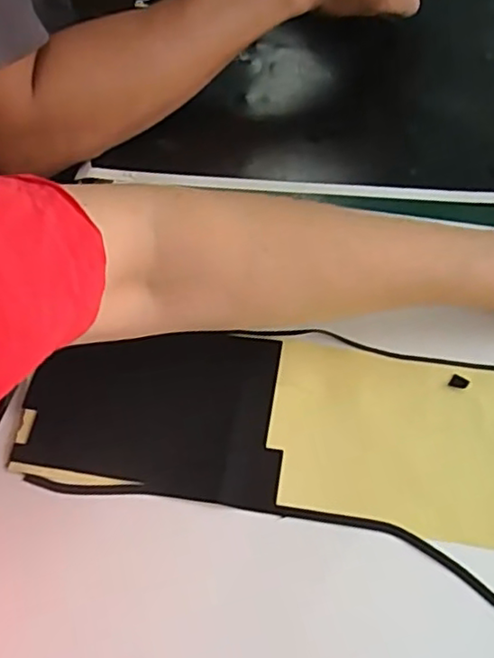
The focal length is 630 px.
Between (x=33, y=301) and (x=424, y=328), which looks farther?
(x=424, y=328)

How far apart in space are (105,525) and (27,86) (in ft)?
0.931

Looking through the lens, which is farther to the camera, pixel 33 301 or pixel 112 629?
pixel 112 629

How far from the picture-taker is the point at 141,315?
30.8 cm

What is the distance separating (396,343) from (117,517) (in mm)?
190

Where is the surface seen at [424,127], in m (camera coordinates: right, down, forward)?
(0.148, -0.168, 0.520)

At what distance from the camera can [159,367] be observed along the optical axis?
1.187ft

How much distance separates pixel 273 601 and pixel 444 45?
21.16 inches

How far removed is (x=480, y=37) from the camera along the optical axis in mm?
600

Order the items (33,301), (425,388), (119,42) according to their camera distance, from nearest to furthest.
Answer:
(33,301) < (425,388) < (119,42)

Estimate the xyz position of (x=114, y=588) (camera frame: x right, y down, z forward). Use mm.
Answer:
(-65, 128, 317)

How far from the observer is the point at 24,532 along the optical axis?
1.064 ft

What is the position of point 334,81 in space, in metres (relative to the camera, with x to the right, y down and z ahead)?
(0.081, -0.228, 0.574)

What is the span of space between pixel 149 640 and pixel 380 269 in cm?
21.8

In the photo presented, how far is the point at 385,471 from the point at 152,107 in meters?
0.302

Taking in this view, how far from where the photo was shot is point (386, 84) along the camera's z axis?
56.8cm

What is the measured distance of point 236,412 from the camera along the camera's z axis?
1.157ft

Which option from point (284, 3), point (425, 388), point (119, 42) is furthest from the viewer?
point (284, 3)

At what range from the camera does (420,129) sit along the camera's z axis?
51.9 cm

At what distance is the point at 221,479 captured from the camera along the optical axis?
0.334 meters

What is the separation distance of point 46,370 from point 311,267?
0.536ft

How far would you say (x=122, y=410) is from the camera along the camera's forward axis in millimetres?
354

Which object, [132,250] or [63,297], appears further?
[132,250]
